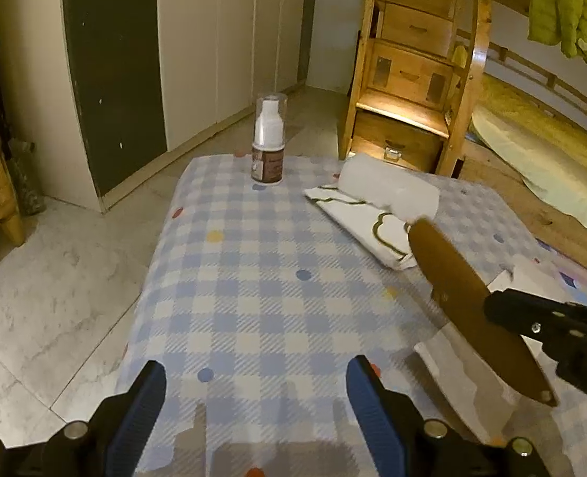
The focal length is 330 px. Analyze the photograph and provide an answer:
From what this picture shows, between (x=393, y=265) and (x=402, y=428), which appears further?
(x=393, y=265)

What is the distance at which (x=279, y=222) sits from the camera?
0.966ft

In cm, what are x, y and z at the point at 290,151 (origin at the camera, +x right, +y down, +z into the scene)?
(-1.0, -39.9, 145.9)

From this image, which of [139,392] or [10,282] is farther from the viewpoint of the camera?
[10,282]

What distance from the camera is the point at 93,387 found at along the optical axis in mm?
526

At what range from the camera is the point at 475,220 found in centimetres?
35.8

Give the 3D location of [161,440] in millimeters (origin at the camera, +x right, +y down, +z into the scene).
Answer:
(-68, 105, 136)

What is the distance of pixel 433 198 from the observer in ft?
1.022

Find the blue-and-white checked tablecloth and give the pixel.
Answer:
[257, 299]

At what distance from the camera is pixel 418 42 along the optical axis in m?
1.559

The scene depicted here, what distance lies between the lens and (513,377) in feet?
0.488

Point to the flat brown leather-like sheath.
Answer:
[467, 309]

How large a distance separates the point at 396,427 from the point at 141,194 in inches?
46.12

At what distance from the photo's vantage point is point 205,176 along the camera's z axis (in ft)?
1.182

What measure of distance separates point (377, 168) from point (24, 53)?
1.080 meters

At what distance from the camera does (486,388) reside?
0.181 metres

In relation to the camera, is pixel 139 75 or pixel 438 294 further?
pixel 139 75

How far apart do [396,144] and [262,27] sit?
0.998 m

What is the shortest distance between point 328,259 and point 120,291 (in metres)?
0.672
